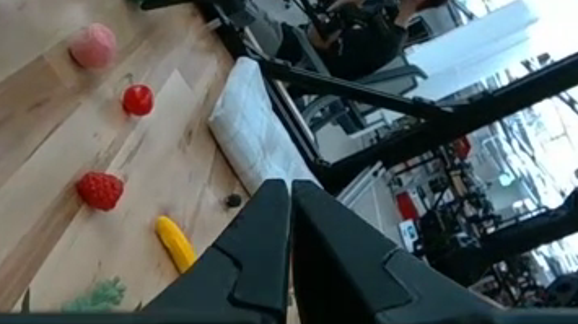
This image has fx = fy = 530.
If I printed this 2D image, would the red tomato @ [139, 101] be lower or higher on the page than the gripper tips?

Higher

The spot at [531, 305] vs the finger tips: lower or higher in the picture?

Lower

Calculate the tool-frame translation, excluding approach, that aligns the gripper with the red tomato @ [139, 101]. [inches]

Left: 4.0 inches, down: 3.2 inches

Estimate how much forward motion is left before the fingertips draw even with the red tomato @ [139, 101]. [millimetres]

309 millimetres

